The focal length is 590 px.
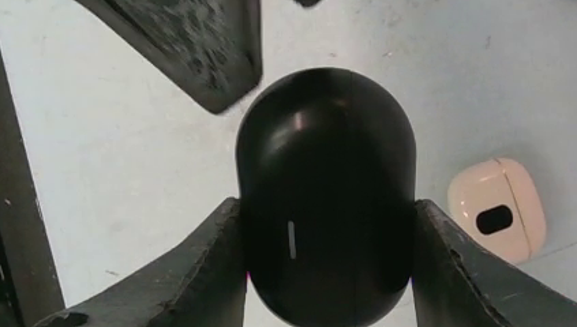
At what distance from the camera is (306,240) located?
13.2 cm

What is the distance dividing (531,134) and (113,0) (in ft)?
0.865

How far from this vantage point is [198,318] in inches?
3.68

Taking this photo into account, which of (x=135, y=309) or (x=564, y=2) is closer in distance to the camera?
(x=135, y=309)

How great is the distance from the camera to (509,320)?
73mm

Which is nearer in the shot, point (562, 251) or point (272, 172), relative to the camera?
point (272, 172)

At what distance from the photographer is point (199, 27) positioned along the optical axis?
99mm

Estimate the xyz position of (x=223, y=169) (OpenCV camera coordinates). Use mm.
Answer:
(-32, 3, 300)

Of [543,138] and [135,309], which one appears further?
[543,138]

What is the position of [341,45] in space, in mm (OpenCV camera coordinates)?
(28, -61, 302)

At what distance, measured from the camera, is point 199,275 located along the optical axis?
0.319 ft

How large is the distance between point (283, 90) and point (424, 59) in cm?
19.6

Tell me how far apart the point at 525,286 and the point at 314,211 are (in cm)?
5.2

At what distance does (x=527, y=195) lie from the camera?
28.6cm

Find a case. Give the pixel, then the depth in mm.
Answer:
(328, 168), 125 mm

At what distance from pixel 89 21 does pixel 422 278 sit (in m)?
0.231

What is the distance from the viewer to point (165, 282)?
0.311 feet

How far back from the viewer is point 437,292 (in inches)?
4.23
